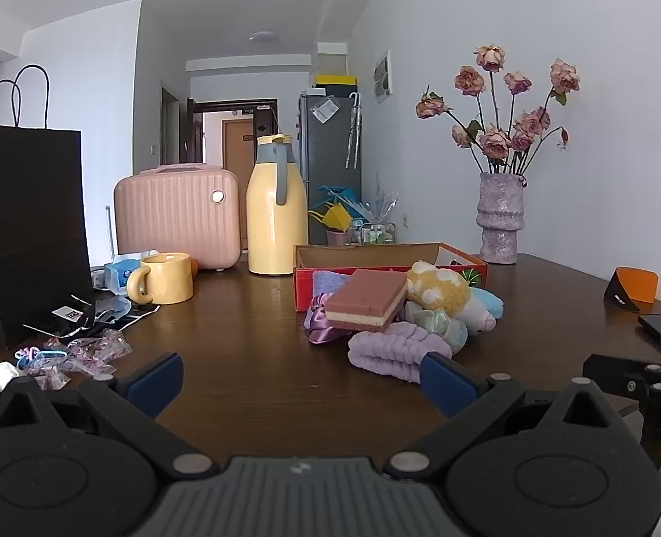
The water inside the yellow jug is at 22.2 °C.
### Please tell me the depth of point (x=329, y=155) as seen from the camera.
332 centimeters.

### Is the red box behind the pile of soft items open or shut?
Open

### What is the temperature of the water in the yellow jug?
The water in the yellow jug is at 22.2 °C.

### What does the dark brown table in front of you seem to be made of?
The table seems to be made of wood.

### Camera-to-point (x=300, y=55) range?
423 centimeters.

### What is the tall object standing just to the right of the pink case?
A yellow thermos jug

### Depth estimate for the purple scrunchie near (x=323, y=326), please.
46 centimeters.

